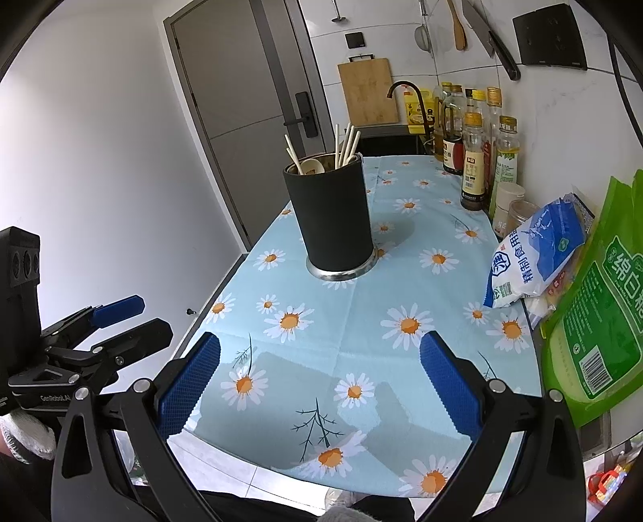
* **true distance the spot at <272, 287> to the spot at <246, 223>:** 161 centimetres
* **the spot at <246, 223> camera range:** 187 centimetres
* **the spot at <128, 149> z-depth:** 98 centimetres
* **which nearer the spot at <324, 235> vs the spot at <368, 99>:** The spot at <324, 235>
